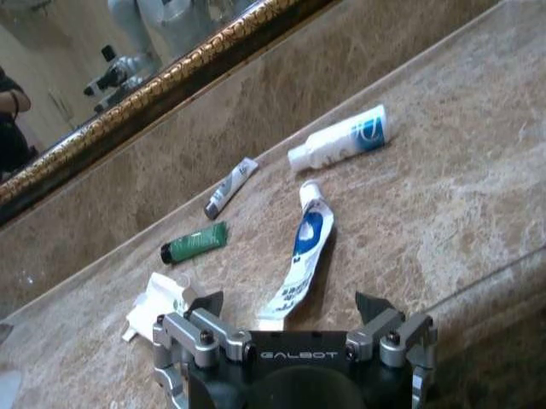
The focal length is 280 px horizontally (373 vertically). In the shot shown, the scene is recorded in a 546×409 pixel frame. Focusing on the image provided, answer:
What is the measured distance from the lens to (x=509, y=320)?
207 mm

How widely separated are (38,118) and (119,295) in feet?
6.204

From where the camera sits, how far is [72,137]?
484 mm

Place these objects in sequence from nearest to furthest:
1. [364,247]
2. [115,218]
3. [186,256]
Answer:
[364,247] < [186,256] < [115,218]

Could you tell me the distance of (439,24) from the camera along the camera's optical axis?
47.6 centimetres

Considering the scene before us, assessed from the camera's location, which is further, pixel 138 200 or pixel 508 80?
pixel 138 200

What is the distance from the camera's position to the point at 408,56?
0.491 metres

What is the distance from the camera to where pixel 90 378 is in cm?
33.5

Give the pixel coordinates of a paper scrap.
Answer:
(155, 303)

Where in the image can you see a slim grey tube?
(231, 187)

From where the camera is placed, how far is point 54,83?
6.411 ft

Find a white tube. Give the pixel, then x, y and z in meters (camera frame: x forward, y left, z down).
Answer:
(337, 141), at (0.377, -0.084, -0.069)

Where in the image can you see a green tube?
(194,244)

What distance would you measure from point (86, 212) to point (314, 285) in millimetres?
486

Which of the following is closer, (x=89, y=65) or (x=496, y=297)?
(x=496, y=297)

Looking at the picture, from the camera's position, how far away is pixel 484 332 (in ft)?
0.683

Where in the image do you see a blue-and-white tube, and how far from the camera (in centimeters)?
(303, 253), 30.3 centimeters

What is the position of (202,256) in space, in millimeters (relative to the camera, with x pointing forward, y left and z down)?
(401, 105, 51)

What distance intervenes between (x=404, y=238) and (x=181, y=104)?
0.403 m

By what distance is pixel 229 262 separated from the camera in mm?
365

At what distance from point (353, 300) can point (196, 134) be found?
1.240 feet

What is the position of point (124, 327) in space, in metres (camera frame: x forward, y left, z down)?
(0.374, 0.205, 0.120)
